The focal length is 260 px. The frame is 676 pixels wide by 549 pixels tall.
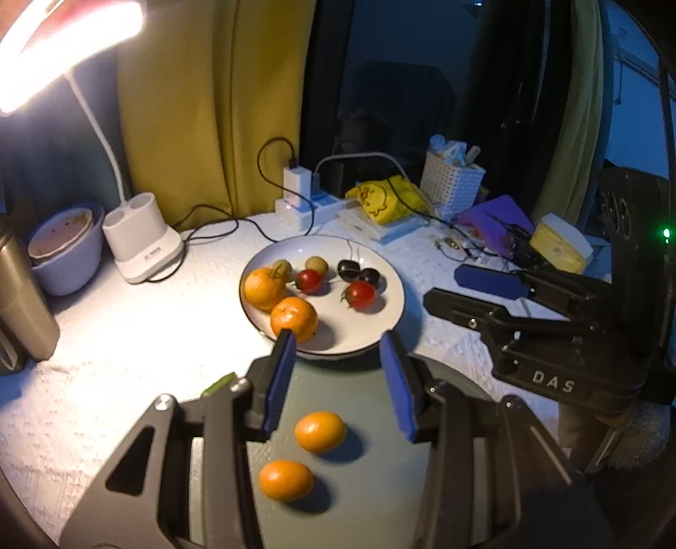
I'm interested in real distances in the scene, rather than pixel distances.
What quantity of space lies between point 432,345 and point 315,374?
0.424 ft

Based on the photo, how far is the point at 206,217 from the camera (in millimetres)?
385

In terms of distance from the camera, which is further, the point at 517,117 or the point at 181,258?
the point at 517,117

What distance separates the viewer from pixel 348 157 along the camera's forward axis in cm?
39.5

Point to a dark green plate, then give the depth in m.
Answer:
[338, 392], 0.208 m

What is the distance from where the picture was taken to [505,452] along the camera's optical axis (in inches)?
1.87

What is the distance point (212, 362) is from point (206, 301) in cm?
8.2

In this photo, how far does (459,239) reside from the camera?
40.7cm

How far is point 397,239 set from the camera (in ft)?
1.329

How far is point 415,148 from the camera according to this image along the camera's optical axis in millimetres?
605

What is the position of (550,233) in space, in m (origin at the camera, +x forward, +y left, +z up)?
(0.333, -0.375, 0.069)

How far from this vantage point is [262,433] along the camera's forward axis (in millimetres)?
64

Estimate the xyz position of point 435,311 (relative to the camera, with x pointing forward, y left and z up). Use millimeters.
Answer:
(153, -63, -24)

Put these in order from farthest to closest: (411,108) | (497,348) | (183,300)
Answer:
(411,108) → (183,300) → (497,348)

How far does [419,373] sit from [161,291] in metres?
0.303

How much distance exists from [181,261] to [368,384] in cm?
28.0

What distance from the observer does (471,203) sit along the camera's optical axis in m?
0.482

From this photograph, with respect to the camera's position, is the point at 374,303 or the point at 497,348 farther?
the point at 374,303
